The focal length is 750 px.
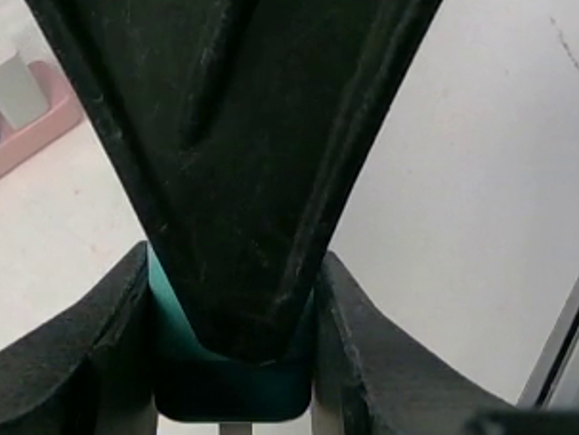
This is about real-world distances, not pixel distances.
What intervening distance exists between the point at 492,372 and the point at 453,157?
0.130 metres

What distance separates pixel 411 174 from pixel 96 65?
37.1 cm

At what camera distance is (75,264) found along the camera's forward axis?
443mm

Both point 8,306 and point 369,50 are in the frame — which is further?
point 8,306

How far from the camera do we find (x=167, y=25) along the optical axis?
0.092 meters

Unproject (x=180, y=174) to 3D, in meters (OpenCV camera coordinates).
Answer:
(-0.015, -0.006, 0.101)

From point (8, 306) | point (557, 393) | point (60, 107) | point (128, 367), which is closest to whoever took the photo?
point (128, 367)

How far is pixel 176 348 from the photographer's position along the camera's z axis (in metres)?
0.093

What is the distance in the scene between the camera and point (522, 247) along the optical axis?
0.427 meters

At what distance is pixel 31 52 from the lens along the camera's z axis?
51.5cm

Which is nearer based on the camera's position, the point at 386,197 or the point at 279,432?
the point at 279,432

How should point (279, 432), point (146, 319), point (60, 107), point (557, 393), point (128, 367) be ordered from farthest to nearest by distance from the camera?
point (60, 107), point (557, 393), point (146, 319), point (128, 367), point (279, 432)

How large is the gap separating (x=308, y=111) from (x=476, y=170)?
1.217 ft

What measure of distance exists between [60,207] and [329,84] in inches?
15.60

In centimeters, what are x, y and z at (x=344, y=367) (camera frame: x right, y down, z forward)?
(0.7, 1.8, 9.1)

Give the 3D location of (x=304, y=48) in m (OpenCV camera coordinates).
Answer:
(0.002, -0.021, 0.091)

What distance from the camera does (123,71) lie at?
0.312ft

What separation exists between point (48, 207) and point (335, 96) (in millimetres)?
399

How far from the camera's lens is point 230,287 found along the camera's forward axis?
10.7 centimetres

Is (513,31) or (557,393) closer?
(557,393)

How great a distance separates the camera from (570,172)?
0.445 metres

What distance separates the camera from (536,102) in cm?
46.6

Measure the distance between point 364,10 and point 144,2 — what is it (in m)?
0.027
